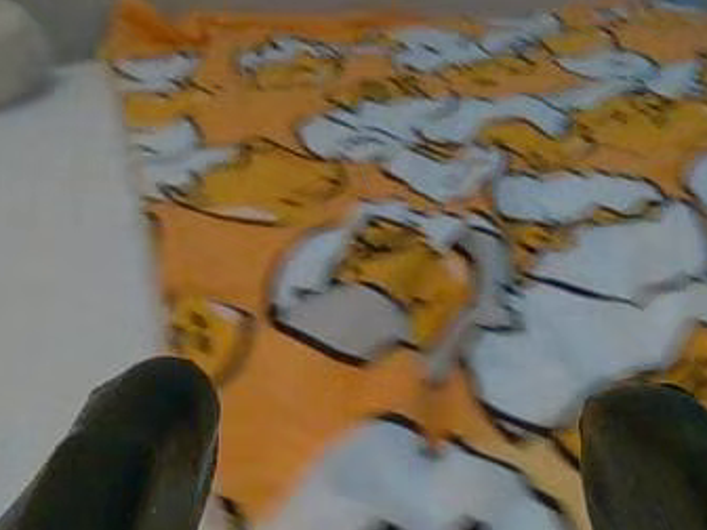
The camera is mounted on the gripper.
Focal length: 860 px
sensor-to-spot at <535, 41> distance - 1.04 meters.
depth order the spot at <34, 337> vs the spot at <564, 451> - farther - The spot at <34, 337>.
depth reading for the spot at <520, 400> - 0.40 meters.
farther item, the spot at <365, 238> vs the spot at <51, 488> - The spot at <365, 238>.
depth at the spot at <415, 499> - 0.34 meters.
distance between the spot at <535, 41> and the spot at <34, 337> - 0.73 meters.
the spot at <520, 400> distance from the spot at <51, 488> - 0.35 meters.
the spot at <564, 451> to the spot at <415, 499> dist - 0.07 meters.
